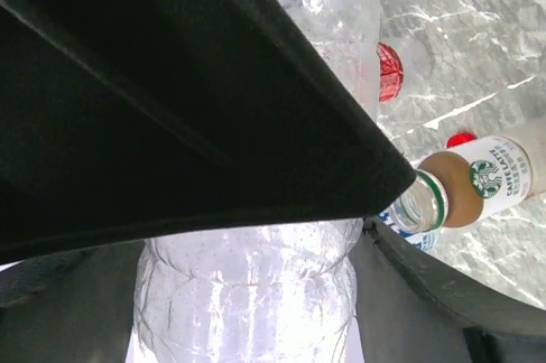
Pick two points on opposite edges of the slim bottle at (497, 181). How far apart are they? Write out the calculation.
Actual size ≈ 4.8 cm
Edges: (483, 138), (506, 207)
Apparent size = sqrt((506 - 483)^2 + (207 - 138)^2) = 73 px
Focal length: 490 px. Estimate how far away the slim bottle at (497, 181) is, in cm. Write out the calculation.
Distance from the camera = focal length * actual size / apparent size = 490 * 4.8 / 73 = 32.2 cm
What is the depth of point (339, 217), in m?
0.093
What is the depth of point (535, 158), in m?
0.322
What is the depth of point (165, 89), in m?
0.070
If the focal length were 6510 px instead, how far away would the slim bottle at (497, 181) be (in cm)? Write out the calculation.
Distance from the camera = focal length * actual size / apparent size = 6510 * 4.8 / 73 = 428.1 cm
